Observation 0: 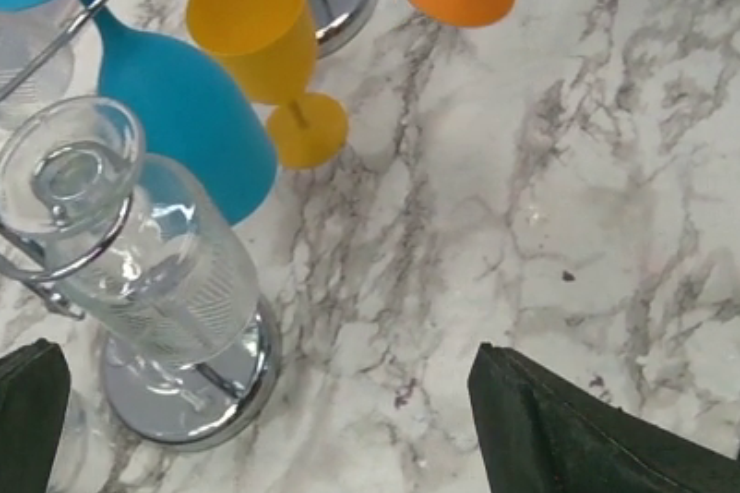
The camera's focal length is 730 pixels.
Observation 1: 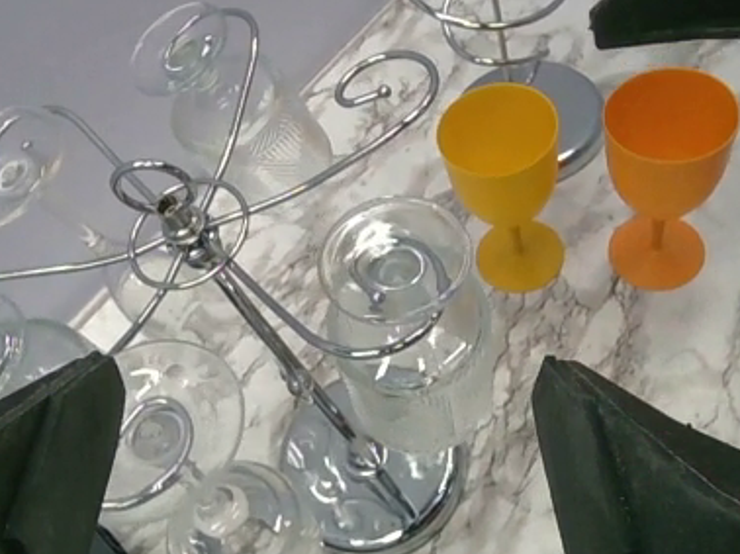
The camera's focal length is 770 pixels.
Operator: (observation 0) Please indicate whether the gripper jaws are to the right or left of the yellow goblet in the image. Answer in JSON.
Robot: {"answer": "right"}
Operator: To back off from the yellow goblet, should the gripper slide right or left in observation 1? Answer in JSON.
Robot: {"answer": "left"}
